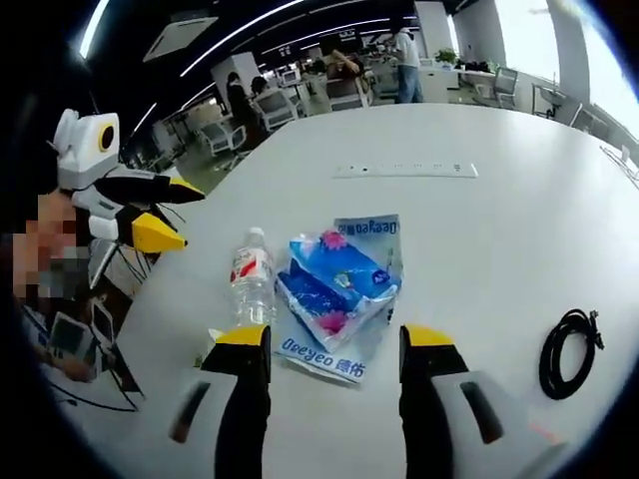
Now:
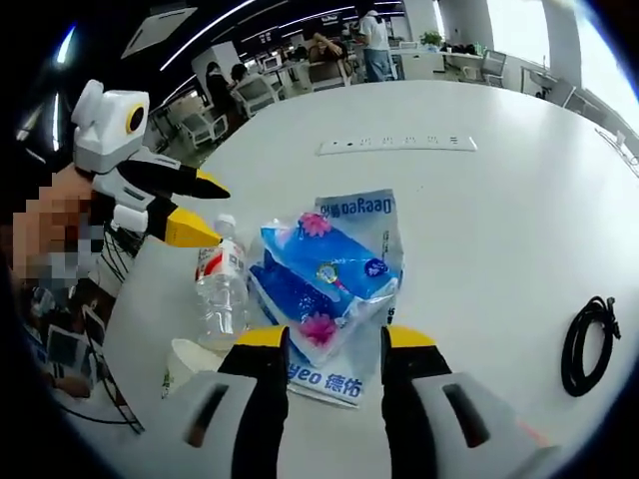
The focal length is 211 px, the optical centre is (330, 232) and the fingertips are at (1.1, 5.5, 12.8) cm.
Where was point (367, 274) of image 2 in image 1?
[374, 282]
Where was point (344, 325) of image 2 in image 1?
[354, 318]
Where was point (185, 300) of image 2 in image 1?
[217, 297]
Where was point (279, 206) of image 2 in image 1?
[301, 221]
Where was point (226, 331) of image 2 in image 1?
[257, 322]
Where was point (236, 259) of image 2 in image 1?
[266, 266]
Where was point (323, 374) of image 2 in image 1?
[335, 359]
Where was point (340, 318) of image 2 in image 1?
[351, 312]
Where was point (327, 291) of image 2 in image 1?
[342, 293]
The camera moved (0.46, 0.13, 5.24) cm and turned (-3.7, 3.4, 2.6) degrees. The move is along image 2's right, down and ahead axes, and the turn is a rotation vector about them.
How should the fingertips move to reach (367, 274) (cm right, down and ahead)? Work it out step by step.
In image 1: (374, 282)
Lens distortion: small
Without the rotation = (374, 282) rotated by (3.7, -3.4, -2.6) degrees = (362, 266)
Shift in y = 266 - 274 = -8 px, too small to triangulate
Depth by eye ~ 17.3 cm
Right of the camera ~ 3.1 cm
Down from the camera ~ 3.6 cm
From the fingertips = (right, down, depth) - fingertips = (3.1, 3.6, 17.3) - (1.1, 5.5, 12.8) = (2.0, -1.9, 4.5) cm
Between the fingers? no
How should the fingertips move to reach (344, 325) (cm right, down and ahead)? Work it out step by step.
In image 1: (354, 318)
Lens distortion: small
Without the rotation = (354, 318) rotated by (3.7, -3.4, -2.6) degrees = (344, 301)
Shift in y = 301 - 325 = -24 px
Pixels from centre = 301 - 232 = 69 px
Depth = (focal length * move down - pixels from centre * move ahead) / shift = (211 * 0.13 - 69 * 5.24) / (-24) = (27.43 - 361.56) / (-24) = -334.13 / (-24) = 13.9 cm
Right of the camera ~ 1.0 cm
Down from the camera ~ 6.7 cm
From the fingertips = (right, down, depth) - fingertips = (1.0, 6.7, 13.9) - (1.1, 5.5, 12.8) = (-0.1, 1.2, 1.1) cm
Between the fingers? maybe
